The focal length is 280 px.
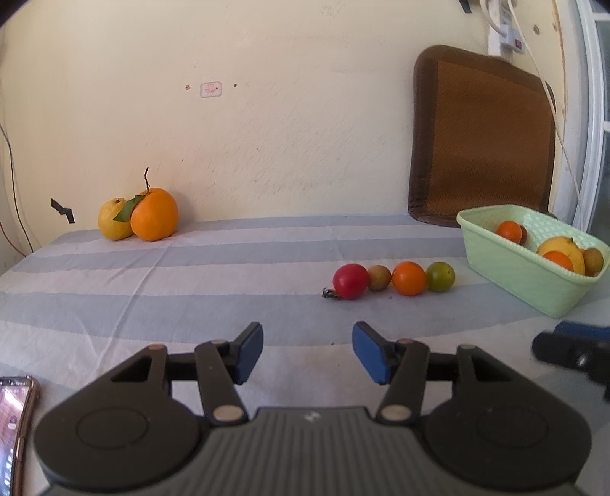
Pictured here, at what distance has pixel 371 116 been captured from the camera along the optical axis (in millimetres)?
409

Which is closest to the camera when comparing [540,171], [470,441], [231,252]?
[470,441]

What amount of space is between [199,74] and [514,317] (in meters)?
0.515

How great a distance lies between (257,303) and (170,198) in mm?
264

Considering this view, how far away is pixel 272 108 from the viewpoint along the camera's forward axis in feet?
1.284

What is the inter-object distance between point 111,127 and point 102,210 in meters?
0.152

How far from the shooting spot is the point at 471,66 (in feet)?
1.114

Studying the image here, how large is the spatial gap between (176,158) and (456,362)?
1.561 ft

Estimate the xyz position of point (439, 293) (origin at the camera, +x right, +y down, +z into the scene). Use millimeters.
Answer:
(116, 29, 241)

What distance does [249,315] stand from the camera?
22.2 cm

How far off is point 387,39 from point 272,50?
186 millimetres

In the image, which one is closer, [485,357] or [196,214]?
[485,357]

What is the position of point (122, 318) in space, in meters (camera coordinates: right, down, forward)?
(-0.171, 0.051, 0.212)

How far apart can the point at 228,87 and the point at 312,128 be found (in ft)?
0.493

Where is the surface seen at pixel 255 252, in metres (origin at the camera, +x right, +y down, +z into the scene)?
(-0.067, -0.012, 0.331)

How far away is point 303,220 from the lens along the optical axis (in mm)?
441

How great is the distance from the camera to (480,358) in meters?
0.080

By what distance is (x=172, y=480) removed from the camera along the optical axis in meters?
0.037

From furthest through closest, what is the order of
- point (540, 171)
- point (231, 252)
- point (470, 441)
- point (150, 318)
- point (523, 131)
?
point (540, 171) → point (523, 131) → point (231, 252) → point (150, 318) → point (470, 441)

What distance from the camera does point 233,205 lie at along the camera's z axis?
0.461 m

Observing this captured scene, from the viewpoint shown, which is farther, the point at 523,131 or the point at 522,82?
the point at 523,131

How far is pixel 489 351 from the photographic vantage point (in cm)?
17.1
